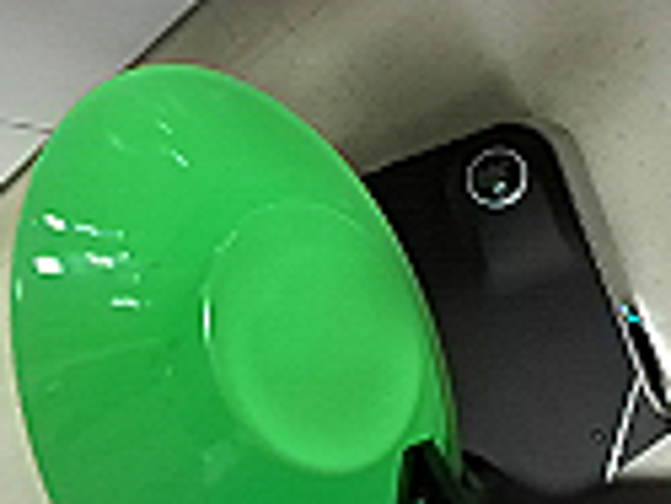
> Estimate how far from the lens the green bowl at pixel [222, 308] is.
20.4 cm
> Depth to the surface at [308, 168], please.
17.2 cm
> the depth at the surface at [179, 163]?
19.0 cm
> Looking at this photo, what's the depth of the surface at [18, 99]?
93.1 cm
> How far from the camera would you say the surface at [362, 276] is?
17.5 cm
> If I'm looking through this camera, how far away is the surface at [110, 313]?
20.0 cm
